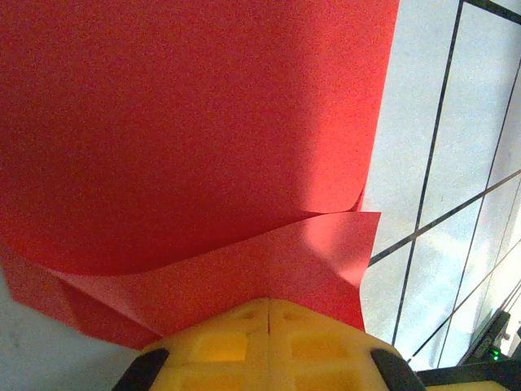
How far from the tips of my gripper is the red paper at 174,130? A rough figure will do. 60 millimeters
